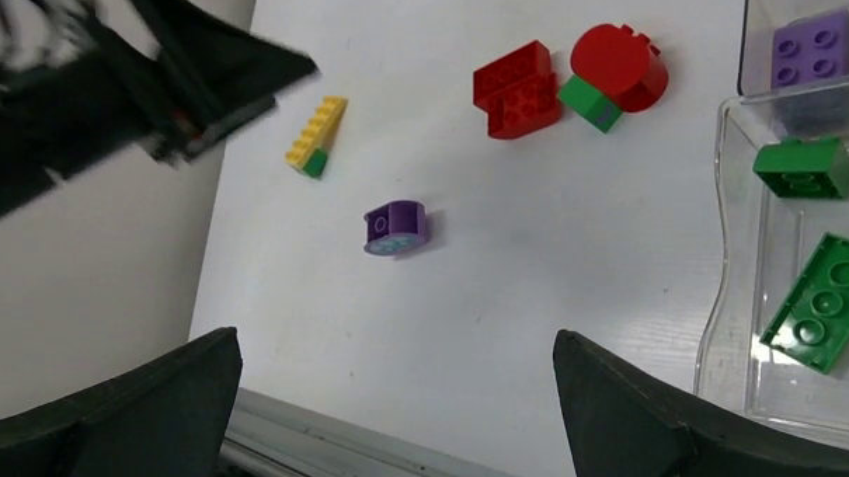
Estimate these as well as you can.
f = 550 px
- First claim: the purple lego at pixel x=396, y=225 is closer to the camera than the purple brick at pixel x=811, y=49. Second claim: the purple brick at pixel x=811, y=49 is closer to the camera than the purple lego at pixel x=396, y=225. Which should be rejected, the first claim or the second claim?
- The first claim.
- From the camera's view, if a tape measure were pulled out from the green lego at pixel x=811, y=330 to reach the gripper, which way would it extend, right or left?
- Left.
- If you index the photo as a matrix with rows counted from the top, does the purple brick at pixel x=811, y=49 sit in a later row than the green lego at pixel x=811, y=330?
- No.
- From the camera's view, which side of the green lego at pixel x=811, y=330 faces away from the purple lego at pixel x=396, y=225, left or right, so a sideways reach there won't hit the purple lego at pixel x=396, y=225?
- Right.
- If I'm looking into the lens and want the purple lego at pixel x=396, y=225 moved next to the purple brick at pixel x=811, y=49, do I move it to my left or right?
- Left.
